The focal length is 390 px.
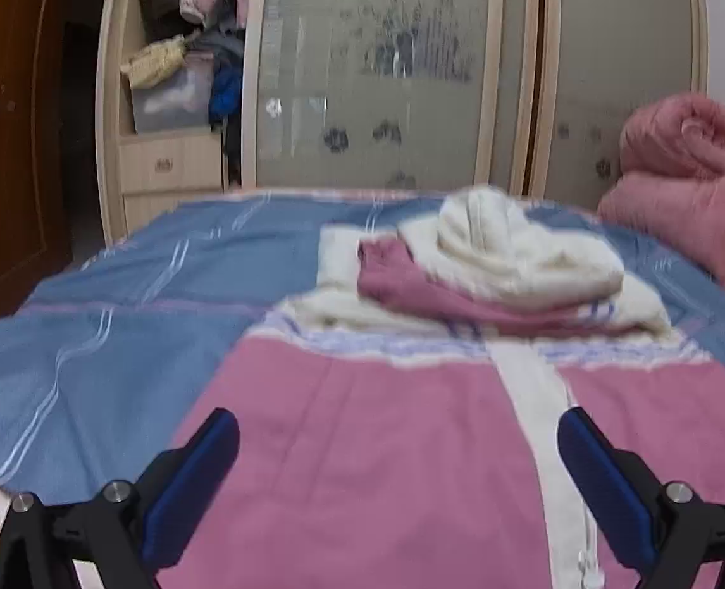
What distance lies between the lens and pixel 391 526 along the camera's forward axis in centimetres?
19.4

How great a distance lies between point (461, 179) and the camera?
127.3 cm

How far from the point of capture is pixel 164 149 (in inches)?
48.42

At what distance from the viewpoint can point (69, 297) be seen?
1.474ft

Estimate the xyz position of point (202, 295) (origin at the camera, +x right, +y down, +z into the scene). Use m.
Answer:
(-0.204, 0.000, 0.470)

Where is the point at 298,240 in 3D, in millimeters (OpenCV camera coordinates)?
(-105, -87, 630)

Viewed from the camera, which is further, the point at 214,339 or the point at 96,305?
the point at 96,305

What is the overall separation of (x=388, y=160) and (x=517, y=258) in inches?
36.49

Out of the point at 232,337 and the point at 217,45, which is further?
the point at 217,45

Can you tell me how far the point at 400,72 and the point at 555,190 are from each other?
71.2 cm

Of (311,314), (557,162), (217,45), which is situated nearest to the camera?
(311,314)

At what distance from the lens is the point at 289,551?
0.174m

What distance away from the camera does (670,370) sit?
0.319 meters

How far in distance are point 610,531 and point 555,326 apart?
1.204 feet

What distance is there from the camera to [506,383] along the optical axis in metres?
0.318

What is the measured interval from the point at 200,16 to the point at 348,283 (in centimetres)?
121.1

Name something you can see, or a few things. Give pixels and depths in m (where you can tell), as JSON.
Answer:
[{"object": "blue striped cover", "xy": [131, 340], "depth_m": 0.357}, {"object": "rolled pink quilt", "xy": [706, 181], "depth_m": 0.726}, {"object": "brown door", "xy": [4, 118]}, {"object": "large pink jacket", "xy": [396, 498], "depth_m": 0.211}]

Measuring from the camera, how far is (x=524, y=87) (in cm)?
115.5
